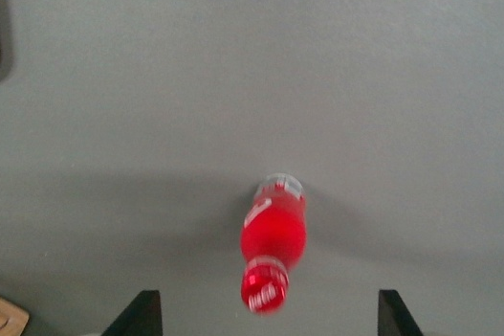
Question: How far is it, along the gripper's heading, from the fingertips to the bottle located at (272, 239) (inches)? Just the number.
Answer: 3.4

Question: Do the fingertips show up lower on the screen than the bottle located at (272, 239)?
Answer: yes

